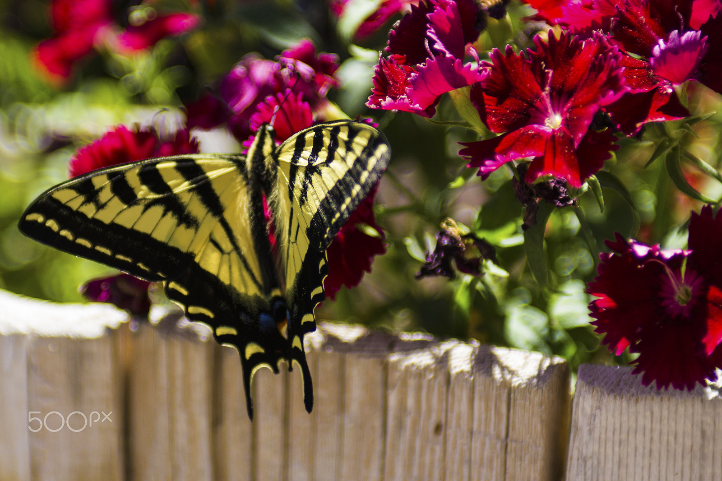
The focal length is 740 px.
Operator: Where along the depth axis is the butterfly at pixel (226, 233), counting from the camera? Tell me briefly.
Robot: Approximately 188 mm.
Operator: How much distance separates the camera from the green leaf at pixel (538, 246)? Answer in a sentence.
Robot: It's 168 mm away.
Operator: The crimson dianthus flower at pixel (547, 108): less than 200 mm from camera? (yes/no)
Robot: yes
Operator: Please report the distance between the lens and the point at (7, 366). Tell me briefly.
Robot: Roughly 233 mm from the viewpoint.
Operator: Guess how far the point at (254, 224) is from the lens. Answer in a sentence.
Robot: The camera is 185 mm from the point at (254, 224).
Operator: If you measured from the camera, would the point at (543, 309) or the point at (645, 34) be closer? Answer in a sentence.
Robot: The point at (645, 34) is nearer the lens.
